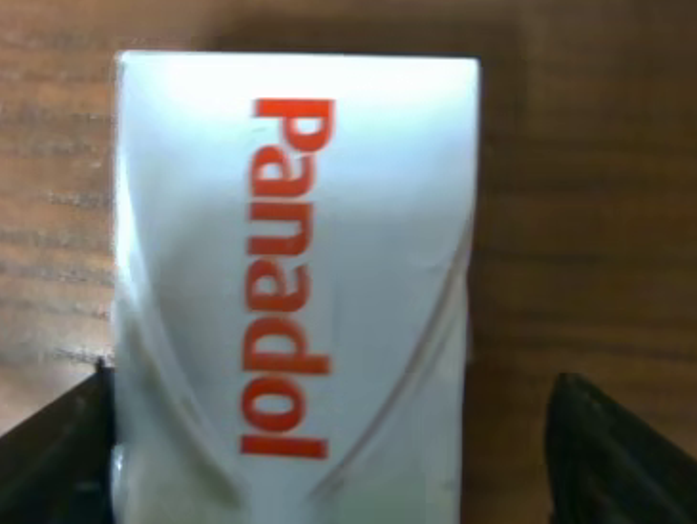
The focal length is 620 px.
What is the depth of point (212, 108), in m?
0.078
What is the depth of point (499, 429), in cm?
10.7
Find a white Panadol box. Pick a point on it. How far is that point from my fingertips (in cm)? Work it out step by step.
Where the fingertips would meet: pixel (336, 422), depth ~ 9.5 cm
White Panadol box: pixel (295, 165), depth ~ 7.7 cm
Forward = object depth - fingertip depth = 7.7 - 9.5 = -1.8 cm
Right of the fingertips ~ -0.5 cm
Down from the fingertips ~ -3.8 cm
Distance = sqrt(forward**2 + right**2 + down**2) = sqrt((-1.8)**2 + (-0.5)**2 + (-3.8)**2) = 4.2 cm
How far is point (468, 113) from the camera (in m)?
0.075
